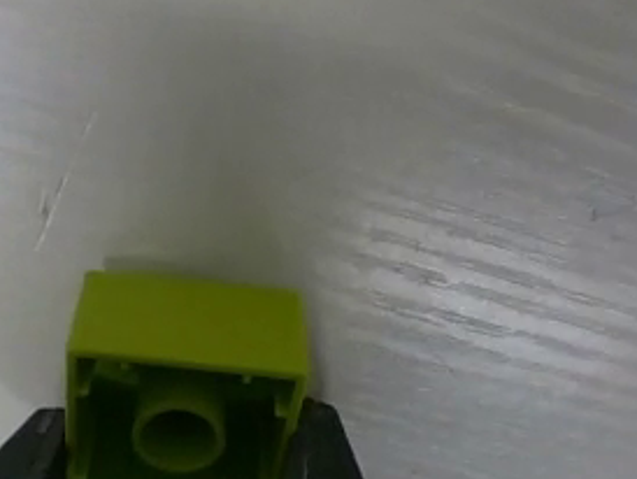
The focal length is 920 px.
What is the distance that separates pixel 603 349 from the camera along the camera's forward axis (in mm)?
148

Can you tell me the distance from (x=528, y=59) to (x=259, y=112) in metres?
0.034

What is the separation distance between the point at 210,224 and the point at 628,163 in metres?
0.057

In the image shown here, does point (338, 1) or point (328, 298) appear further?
point (328, 298)

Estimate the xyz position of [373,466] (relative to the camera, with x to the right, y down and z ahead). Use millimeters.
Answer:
(9, 39, 158)

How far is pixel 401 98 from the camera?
0.410 feet

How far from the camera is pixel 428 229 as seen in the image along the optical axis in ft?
0.442

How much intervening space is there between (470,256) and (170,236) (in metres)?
0.043

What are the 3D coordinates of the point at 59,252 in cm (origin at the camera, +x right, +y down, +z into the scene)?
(-3.8, 0.2, 13.2)

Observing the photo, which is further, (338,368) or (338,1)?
(338,368)

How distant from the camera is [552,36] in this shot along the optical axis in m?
0.122

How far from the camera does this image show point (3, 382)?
14.4cm

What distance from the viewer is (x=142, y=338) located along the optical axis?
121 mm

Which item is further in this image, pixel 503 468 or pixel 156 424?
pixel 503 468

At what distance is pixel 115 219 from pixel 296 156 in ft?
0.090

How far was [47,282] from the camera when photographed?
135mm

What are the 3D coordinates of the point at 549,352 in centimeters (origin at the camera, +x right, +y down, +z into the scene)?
(3.5, 1.8, 14.7)

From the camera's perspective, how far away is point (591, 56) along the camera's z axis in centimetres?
12.4

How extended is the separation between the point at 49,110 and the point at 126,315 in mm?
30

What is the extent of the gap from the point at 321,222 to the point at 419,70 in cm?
2.5

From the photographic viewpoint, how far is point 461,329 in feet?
0.473
